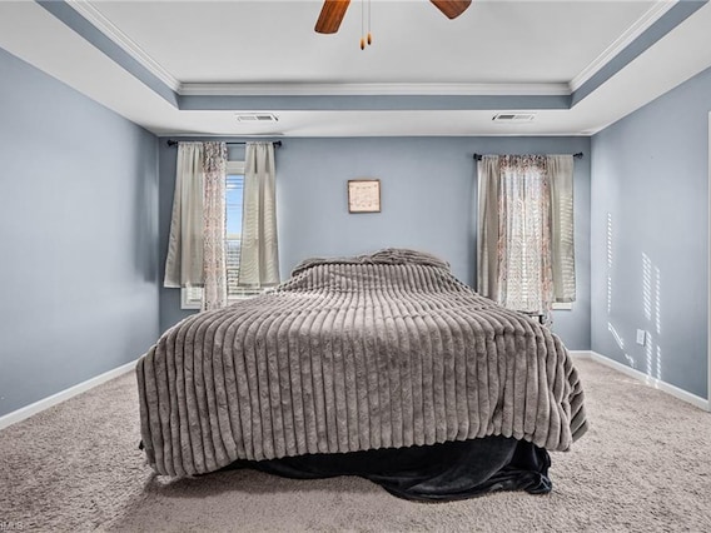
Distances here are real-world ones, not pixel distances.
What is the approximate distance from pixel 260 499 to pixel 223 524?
0.17m

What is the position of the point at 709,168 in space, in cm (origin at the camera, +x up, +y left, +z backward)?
(65, -233, -253)

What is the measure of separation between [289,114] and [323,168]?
75cm

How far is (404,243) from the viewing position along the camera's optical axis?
4.13 m

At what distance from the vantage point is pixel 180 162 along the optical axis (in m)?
4.12

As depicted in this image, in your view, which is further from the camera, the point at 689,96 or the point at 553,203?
the point at 553,203

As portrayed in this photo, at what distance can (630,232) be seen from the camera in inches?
133

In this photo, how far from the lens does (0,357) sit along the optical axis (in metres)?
2.43

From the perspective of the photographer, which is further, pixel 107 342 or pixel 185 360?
pixel 107 342

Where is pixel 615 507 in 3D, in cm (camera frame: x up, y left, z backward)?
(-92, -99, -148)

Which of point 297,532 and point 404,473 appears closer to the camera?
point 297,532

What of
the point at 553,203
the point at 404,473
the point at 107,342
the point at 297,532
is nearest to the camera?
the point at 297,532

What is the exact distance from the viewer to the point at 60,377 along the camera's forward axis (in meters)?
2.88

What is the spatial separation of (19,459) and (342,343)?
1.75 meters

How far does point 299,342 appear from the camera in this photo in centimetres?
155

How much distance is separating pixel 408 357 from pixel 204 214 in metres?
3.22

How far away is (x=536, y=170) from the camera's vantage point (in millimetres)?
4009

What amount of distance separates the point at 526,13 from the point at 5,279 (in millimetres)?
3528

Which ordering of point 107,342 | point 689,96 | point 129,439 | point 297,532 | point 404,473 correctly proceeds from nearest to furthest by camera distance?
point 297,532, point 404,473, point 129,439, point 689,96, point 107,342

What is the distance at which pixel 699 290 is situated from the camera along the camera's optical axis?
2631mm

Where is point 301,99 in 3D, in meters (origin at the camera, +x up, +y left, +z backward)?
(1.42, 0.46, -3.39)

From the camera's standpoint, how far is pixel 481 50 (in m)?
2.79

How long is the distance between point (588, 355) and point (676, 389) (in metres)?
1.24
